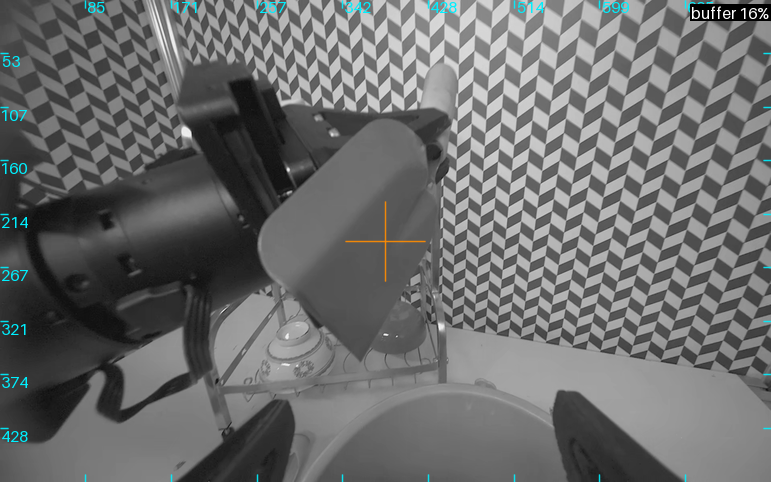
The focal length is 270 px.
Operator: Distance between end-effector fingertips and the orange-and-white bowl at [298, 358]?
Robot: The orange-and-white bowl at [298, 358] is 13.5 in away.
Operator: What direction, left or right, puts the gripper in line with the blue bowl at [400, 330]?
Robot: Looks like left.
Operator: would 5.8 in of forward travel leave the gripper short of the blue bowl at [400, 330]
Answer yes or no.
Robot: Yes.
